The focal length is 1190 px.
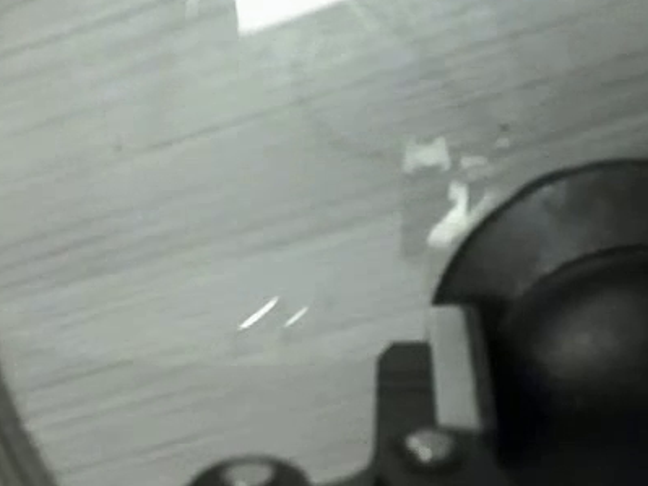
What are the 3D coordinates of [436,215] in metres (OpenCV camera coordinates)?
(0.020, -0.005, 0.207)

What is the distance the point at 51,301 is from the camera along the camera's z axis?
226mm

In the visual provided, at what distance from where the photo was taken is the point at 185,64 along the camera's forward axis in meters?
0.204

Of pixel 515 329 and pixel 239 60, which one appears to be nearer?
pixel 515 329

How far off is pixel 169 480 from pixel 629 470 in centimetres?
11.3

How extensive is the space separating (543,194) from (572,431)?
0.115 feet

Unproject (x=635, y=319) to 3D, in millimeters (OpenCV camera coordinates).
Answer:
(40, 10, 150)

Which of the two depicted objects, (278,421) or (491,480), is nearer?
(491,480)

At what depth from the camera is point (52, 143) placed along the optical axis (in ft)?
0.700

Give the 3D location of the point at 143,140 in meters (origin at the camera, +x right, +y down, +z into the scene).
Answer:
(-0.031, -0.018, 0.210)

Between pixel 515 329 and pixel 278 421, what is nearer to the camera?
pixel 515 329

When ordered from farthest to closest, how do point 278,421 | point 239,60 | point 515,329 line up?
point 278,421 > point 239,60 > point 515,329

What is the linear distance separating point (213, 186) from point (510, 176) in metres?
0.052

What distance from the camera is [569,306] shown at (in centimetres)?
15.2

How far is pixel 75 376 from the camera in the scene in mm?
232

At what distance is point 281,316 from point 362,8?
0.059 m

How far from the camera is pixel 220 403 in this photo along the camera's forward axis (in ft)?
0.752

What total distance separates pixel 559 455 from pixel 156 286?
0.094 meters

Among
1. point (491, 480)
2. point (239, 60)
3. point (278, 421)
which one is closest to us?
point (491, 480)

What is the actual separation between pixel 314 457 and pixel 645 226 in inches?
3.73

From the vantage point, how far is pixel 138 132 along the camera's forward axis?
0.689ft

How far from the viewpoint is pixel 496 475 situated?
0.121 m

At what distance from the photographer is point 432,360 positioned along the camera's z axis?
15.3 centimetres
